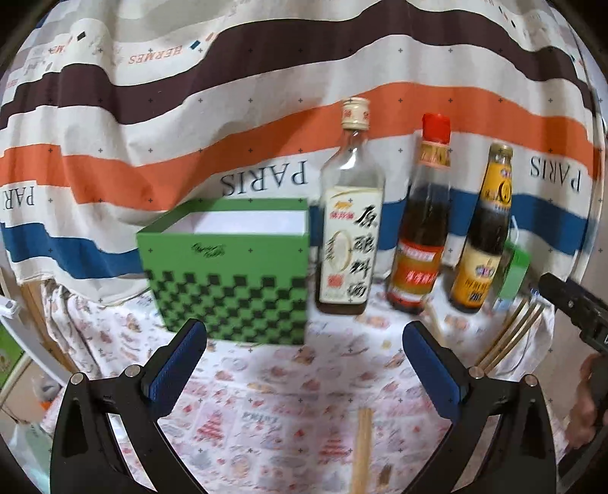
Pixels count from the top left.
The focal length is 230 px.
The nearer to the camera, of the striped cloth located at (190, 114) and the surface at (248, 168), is the striped cloth located at (190, 114).
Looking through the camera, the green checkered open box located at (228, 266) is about 7.9 inches away.
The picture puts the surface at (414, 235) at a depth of 9.9 inches.
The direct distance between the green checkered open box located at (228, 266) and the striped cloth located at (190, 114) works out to 6.4 inches.
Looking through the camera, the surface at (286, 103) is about 9.2 inches away.
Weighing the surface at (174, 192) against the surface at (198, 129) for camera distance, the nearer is the surface at (198, 129).
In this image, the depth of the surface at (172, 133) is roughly 7.9 inches.
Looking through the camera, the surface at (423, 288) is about 10.5 inches away.
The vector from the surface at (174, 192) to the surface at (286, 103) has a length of 6.8 inches.
